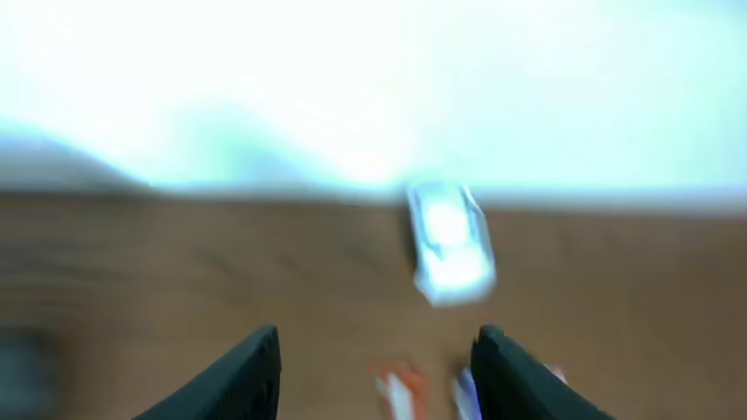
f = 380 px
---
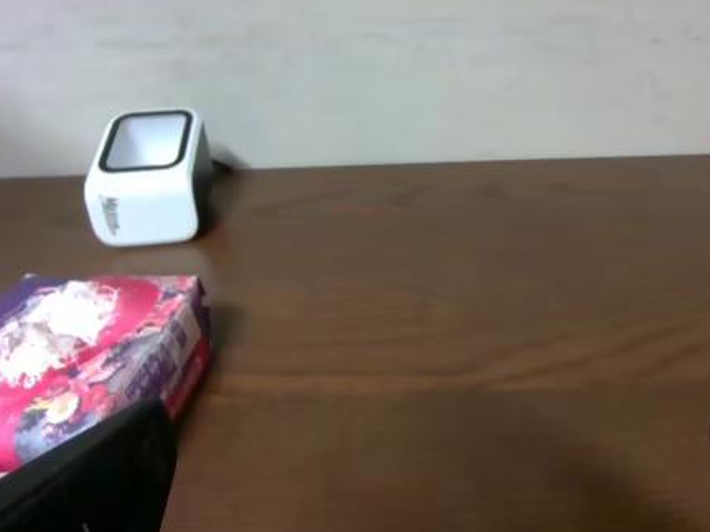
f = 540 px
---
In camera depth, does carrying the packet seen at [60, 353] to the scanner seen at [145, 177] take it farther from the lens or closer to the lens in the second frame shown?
farther
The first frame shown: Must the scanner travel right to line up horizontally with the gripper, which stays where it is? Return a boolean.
false
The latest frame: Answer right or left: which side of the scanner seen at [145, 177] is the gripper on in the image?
right
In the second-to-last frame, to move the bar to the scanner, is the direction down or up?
up
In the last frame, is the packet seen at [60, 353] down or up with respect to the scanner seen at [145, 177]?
down
